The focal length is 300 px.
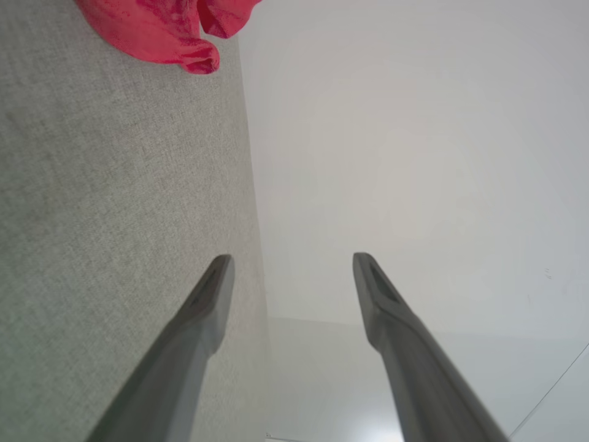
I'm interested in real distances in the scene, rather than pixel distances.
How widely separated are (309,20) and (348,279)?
0.532m

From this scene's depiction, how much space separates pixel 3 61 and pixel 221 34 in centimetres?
9.9

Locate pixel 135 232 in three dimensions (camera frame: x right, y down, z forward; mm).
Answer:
(-82, 6, 156)

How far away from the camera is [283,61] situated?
1.510ft

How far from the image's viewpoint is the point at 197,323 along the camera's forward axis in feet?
0.250

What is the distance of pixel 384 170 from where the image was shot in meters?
0.534

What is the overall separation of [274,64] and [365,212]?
1.038 feet

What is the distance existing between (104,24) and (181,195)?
0.101 meters

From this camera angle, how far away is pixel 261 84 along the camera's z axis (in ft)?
1.599

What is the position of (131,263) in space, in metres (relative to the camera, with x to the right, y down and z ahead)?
(-0.084, 0.022, 0.155)

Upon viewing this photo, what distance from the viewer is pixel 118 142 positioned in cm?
13.9

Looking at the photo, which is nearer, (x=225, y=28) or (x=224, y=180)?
(x=225, y=28)

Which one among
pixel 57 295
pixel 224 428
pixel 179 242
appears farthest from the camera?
pixel 224 428

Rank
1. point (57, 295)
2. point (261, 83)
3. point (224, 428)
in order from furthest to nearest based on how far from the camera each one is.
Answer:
point (261, 83) → point (224, 428) → point (57, 295)

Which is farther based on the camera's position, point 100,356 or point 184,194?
point 184,194

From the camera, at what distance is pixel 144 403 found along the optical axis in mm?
58

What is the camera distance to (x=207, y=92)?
8.95 inches

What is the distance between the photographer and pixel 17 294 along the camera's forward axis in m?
0.101

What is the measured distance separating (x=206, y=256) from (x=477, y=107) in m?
0.448

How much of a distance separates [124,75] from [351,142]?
0.423 metres

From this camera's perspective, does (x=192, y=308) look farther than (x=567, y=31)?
No

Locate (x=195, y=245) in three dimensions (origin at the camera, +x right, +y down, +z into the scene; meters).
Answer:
(-0.071, 0.017, 0.218)

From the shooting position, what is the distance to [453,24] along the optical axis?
15.10 inches
